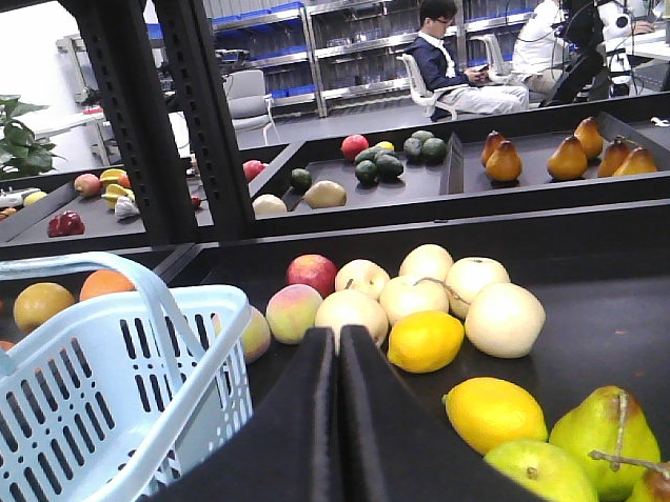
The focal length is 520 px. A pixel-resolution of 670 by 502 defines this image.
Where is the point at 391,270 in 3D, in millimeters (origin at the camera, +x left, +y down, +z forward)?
(-90, 32, 828)

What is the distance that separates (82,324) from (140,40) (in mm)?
534

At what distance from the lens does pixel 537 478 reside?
35.1cm

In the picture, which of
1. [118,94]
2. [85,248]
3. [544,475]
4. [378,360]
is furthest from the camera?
[85,248]

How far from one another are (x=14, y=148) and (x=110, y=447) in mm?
2526

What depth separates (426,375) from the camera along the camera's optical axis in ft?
1.877

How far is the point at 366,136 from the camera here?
155.9cm

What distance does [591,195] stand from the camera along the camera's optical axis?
33.20 inches

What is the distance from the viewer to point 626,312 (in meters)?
0.622

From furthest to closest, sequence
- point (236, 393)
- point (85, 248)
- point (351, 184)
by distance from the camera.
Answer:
point (351, 184), point (85, 248), point (236, 393)

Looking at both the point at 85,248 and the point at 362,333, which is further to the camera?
the point at 85,248

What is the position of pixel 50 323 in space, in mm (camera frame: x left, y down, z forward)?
(266, 68, 492)

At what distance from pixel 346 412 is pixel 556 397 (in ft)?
1.553

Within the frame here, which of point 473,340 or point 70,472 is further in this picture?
point 473,340

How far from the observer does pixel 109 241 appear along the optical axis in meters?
1.036

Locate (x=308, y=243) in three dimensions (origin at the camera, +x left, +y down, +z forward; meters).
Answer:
(0.043, -0.012, 0.837)

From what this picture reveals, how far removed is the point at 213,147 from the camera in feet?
2.751

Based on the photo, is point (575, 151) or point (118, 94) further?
point (575, 151)

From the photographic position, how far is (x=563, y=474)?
348mm

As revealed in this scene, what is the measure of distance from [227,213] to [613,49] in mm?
1906

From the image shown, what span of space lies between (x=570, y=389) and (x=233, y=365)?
1.067 ft

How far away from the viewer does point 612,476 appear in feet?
1.223

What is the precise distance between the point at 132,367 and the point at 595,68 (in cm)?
233.4
